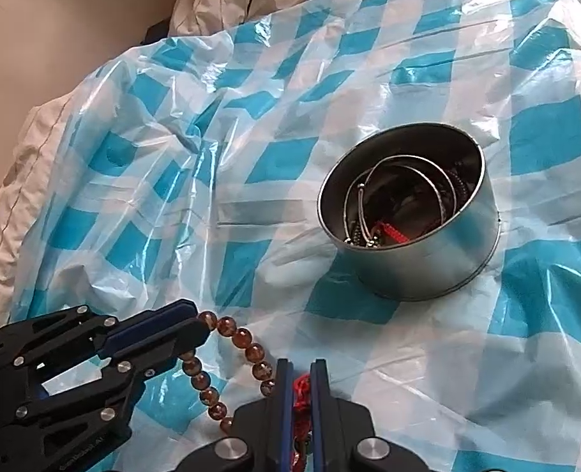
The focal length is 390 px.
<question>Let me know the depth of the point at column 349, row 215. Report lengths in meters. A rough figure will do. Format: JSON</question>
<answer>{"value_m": 0.23}</answer>
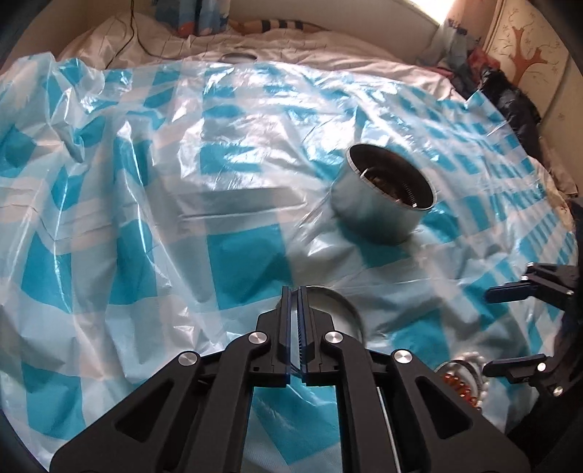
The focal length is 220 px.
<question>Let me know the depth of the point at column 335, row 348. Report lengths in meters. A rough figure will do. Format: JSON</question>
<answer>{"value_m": 0.07}</answer>
